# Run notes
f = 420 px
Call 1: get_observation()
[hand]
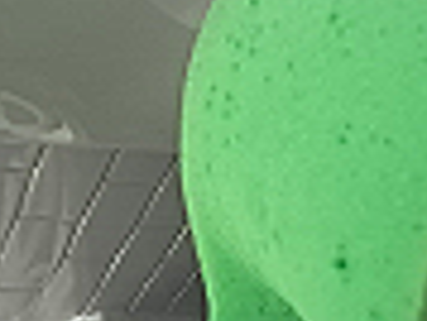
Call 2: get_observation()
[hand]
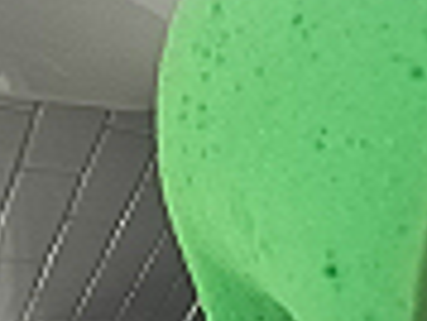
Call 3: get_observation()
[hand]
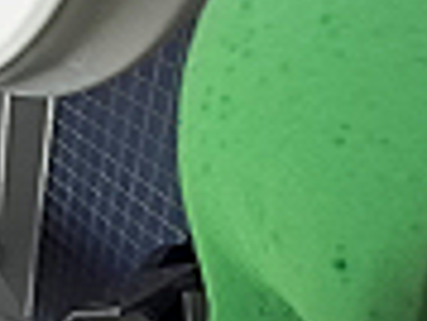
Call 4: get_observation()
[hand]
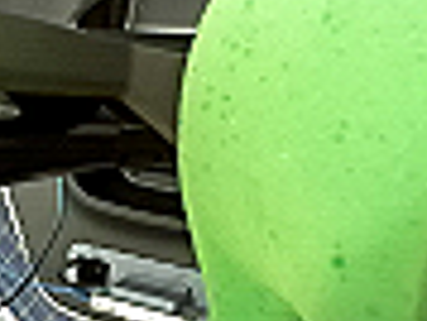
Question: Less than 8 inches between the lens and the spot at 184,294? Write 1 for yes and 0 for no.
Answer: 0

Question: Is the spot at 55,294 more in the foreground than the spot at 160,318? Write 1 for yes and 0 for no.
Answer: 0

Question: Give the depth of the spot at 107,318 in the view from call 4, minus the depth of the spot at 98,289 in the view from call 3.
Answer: -25.1 inches

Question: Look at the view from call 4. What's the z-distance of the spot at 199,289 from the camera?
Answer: 16.2 inches

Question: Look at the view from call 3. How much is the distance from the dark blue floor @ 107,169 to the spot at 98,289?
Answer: 13.0 inches

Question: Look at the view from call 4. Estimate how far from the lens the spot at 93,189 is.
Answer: 17.6 inches

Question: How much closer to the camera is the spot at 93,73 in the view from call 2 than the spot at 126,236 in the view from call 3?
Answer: 26.6 inches

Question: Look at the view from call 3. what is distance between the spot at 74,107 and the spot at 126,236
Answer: 12.9 inches

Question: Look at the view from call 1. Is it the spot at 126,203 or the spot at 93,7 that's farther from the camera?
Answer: The spot at 126,203

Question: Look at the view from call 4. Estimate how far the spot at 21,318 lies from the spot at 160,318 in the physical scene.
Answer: 28.7 inches

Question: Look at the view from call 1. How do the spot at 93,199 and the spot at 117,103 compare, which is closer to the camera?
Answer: The spot at 117,103

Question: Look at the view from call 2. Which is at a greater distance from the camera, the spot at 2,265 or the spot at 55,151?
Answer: The spot at 2,265

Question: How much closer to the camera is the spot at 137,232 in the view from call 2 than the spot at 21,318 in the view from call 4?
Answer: 11.7 inches

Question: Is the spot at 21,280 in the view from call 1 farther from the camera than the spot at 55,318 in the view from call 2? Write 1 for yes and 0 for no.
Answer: 0

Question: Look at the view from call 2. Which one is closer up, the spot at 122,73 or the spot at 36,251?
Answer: The spot at 122,73

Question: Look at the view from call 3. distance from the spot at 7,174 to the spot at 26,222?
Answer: 6.8 inches

